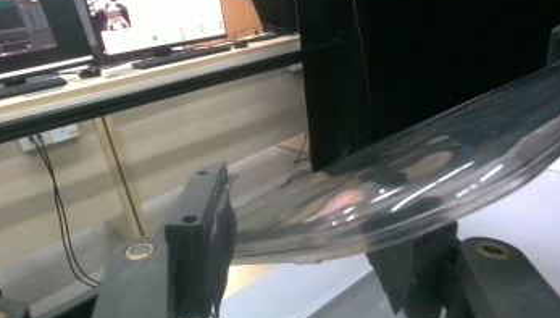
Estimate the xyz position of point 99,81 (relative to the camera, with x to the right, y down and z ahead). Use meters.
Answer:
(-0.649, -0.278, 1.227)

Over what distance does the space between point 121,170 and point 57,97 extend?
34.2 centimetres

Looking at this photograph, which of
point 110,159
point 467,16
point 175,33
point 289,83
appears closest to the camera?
point 467,16

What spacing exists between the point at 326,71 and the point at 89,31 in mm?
968

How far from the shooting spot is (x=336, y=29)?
1328mm

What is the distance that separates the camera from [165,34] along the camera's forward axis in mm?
1571

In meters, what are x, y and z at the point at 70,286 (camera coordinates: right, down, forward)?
(-0.829, 0.504, 1.318)

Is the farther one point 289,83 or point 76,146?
point 289,83

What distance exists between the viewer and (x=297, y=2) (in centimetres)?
123.0

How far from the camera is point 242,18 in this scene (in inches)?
75.25

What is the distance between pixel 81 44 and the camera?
1.39 m

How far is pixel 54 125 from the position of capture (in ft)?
2.62

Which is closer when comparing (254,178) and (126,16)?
(126,16)

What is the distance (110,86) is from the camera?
3.896 ft

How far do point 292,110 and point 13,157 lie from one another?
1192 millimetres

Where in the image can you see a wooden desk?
(121, 86)

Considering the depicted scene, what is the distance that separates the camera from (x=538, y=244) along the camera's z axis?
31.2 cm

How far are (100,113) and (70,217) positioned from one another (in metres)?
0.55
